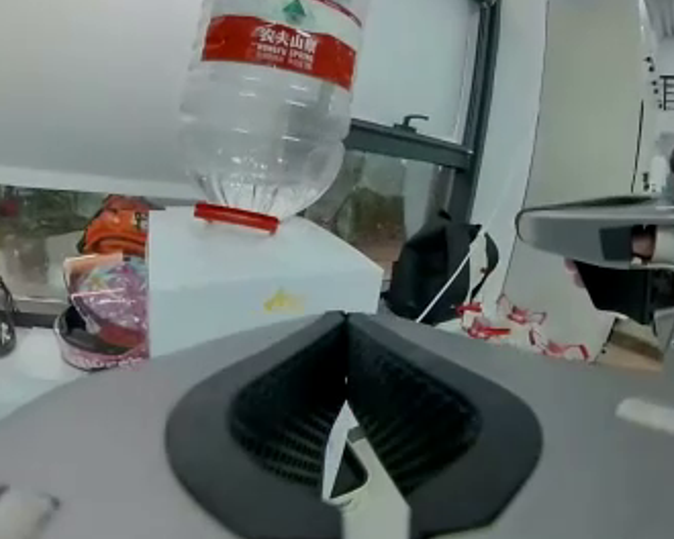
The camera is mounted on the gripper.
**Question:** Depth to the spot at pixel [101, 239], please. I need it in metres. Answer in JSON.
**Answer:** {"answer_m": 0.636}

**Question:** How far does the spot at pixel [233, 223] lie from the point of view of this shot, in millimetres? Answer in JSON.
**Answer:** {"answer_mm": 351}

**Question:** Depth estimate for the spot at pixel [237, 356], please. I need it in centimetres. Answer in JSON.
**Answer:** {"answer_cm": 9.1}

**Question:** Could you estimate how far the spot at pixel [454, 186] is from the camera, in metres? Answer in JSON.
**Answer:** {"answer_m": 1.403}

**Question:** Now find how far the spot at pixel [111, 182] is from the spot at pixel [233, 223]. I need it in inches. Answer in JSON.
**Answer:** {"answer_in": 23.9}

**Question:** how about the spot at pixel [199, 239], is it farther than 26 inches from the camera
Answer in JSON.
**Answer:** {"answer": false}

